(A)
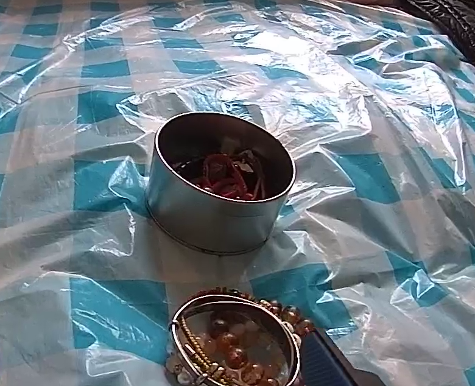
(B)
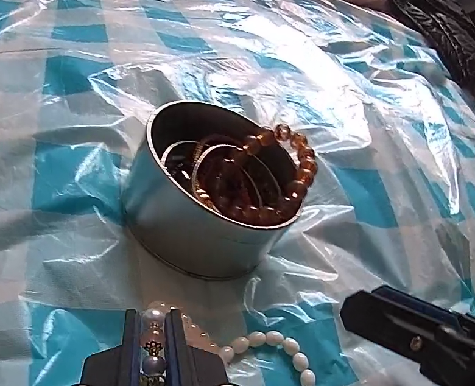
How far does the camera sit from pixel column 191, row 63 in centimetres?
Its depth is about 33.6 centimeters.
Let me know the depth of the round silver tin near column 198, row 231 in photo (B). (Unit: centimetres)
The camera is 17.6 centimeters from the round silver tin near column 198, row 231 in photo (B).
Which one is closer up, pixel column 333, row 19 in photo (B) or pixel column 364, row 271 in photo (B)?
Pixel column 364, row 271 in photo (B) sits closer.
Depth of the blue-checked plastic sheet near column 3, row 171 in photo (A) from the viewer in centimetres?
Around 24.2 centimeters.
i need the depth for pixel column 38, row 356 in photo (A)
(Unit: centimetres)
Close to 14.1 centimeters.
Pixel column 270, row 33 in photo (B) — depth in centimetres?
Estimated at 49.8 centimeters.
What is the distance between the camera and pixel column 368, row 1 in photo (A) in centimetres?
Maybe 88.5 centimeters.
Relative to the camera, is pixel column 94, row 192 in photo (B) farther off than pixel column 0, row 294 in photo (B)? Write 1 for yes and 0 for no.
1
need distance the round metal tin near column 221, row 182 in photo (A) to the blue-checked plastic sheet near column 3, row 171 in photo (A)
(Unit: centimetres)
I get 16.6 centimeters.
